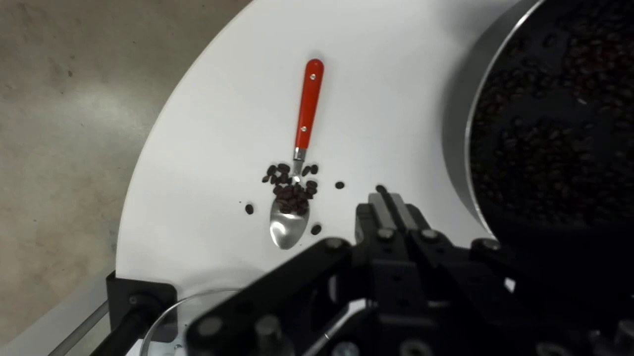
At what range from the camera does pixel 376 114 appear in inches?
14.10

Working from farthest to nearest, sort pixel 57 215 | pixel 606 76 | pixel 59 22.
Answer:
pixel 57 215, pixel 59 22, pixel 606 76

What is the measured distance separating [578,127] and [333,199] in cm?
24.0

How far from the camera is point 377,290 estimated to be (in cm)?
9.3

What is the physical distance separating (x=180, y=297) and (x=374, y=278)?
395mm

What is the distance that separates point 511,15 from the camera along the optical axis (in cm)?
26.7

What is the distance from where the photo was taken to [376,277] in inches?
3.90

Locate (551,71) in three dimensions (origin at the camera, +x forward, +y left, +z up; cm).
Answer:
(32.8, -21.2, 9.7)

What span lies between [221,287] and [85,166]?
3.311 ft

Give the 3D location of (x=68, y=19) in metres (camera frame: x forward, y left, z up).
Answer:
(1.070, 0.728, 0.471)

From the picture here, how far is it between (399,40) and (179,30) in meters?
0.90

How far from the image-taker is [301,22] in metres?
0.34

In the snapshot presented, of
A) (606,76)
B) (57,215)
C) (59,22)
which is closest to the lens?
(606,76)

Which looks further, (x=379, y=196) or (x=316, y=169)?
(x=316, y=169)

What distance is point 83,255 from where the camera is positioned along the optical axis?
1.27 metres

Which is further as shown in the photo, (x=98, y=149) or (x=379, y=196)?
(x=98, y=149)

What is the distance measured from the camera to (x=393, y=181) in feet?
1.23

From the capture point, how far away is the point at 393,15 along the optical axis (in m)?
0.33

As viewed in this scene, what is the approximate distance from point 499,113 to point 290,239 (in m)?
0.24

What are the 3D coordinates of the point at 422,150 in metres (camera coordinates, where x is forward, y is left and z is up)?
(0.362, -0.106, 0.028)

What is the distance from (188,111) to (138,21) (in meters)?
0.86

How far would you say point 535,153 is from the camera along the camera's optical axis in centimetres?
34.7
